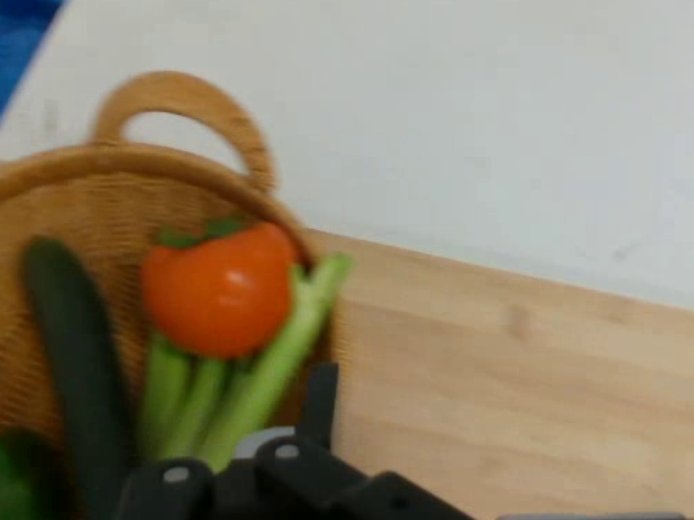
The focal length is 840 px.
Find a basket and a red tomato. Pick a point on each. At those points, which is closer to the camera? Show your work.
Basket: at (24, 193), depth ≈ 49.8 cm
Red tomato: at (219, 287), depth ≈ 43.8 cm
Comparison: 43.8 < 49.8
Closer: red tomato
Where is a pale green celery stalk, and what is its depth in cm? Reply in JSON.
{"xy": [254, 372], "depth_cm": 46.7}
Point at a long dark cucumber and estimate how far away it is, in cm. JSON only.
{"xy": [79, 361], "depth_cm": 45.7}
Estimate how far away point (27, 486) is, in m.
0.421
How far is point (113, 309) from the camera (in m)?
0.533
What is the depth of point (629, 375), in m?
0.541
